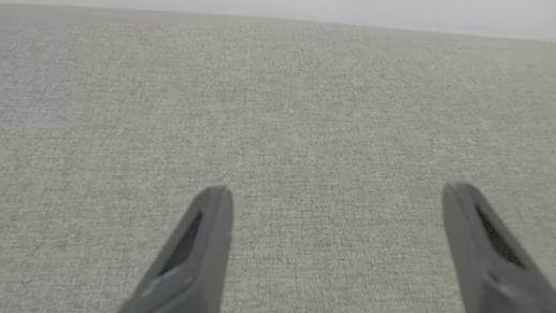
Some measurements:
Along the camera's viewing axis, the spot at pixel (41, 32) is 37.7 cm out.
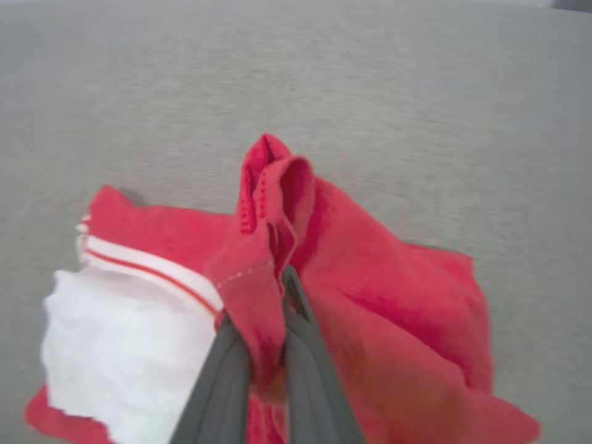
Along the camera's viewing axis, the spot at pixel (439, 259) is 19.7 cm out.
